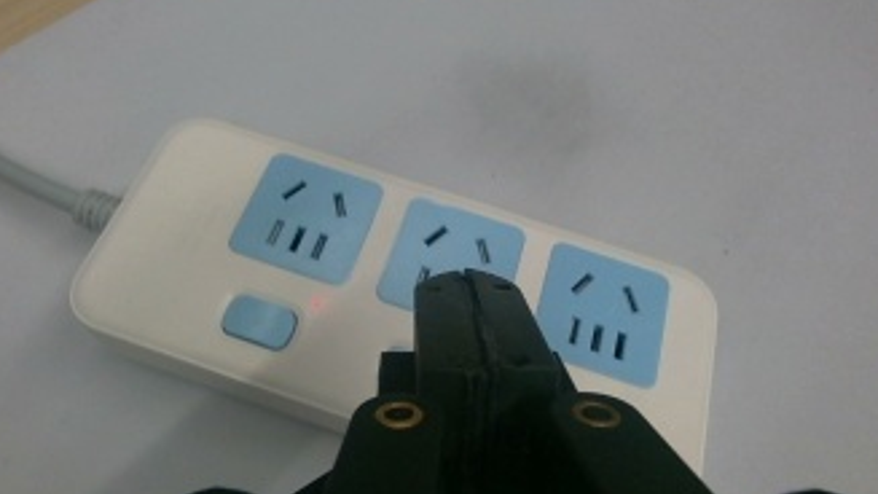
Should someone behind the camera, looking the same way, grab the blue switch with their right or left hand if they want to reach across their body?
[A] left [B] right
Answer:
B
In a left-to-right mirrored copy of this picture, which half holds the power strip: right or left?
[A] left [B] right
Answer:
B
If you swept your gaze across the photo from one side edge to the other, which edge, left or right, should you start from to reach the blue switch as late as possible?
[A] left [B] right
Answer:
B
